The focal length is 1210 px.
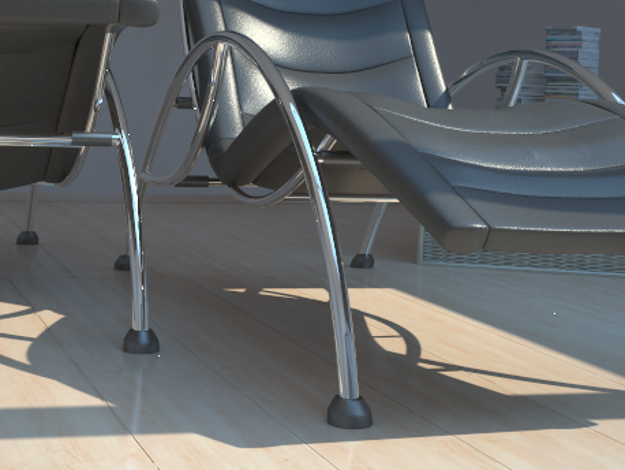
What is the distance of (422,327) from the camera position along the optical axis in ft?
9.45

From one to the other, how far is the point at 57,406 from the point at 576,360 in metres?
1.13

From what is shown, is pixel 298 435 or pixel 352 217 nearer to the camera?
pixel 298 435

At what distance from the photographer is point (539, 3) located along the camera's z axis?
18.3 feet

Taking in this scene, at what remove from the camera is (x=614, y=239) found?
195 cm

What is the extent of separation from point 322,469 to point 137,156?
414 cm

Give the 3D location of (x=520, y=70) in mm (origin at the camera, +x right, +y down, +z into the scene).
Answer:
(506, -401, 2948)

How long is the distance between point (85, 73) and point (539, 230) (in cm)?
124

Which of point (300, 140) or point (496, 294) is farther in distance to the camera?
point (496, 294)

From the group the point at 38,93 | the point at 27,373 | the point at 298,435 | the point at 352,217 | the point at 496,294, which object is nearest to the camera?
the point at 298,435

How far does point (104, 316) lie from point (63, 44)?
65cm

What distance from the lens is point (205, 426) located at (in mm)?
1937

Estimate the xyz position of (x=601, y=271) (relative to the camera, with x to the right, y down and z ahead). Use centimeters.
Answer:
(92, 11, 390)

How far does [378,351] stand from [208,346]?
1.18 feet

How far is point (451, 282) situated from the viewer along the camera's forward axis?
3626 millimetres

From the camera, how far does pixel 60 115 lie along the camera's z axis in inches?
111

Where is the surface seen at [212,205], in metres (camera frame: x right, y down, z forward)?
(-0.48, -0.14, 5.77)

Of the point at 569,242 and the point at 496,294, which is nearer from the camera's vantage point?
the point at 569,242

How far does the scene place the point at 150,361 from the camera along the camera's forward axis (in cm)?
238

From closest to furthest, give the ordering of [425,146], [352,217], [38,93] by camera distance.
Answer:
1. [425,146]
2. [38,93]
3. [352,217]

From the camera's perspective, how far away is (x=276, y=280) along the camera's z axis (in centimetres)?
350

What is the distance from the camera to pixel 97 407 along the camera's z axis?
6.62 ft

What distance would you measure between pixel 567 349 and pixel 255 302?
32.4 inches
